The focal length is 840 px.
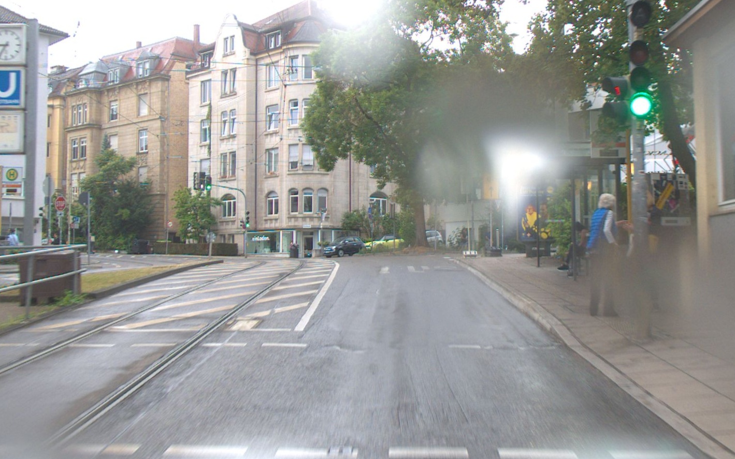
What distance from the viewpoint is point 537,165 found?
1859 cm

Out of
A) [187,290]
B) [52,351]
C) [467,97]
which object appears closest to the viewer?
[52,351]

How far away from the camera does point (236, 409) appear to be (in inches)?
276

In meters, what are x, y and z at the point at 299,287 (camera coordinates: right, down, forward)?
(-1.39, 1.12, 17.19)

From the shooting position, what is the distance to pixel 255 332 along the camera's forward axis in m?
11.1

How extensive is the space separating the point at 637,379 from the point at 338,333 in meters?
4.32

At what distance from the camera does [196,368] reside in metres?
8.71

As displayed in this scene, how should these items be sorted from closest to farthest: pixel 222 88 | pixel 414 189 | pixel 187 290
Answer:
pixel 187 290
pixel 414 189
pixel 222 88

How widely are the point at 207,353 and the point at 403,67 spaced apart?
38586 millimetres

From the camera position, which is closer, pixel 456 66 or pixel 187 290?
pixel 187 290

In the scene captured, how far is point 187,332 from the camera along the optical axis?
11.2m

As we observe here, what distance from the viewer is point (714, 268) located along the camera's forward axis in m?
13.1

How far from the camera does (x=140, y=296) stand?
1602 cm

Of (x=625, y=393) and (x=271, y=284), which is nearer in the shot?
(x=625, y=393)

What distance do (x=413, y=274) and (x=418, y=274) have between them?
0.45 feet

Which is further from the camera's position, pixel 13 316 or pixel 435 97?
pixel 435 97

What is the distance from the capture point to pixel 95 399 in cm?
758

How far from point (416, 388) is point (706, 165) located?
7.85 meters

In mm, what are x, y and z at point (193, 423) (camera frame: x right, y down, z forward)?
(-1337, 1421, 6557)

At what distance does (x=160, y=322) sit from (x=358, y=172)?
62.2 metres

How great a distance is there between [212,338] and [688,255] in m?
10.1

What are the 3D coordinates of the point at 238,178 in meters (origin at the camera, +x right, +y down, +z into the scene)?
(-11.68, -4.45, 76.25)

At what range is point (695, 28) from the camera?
12704 mm
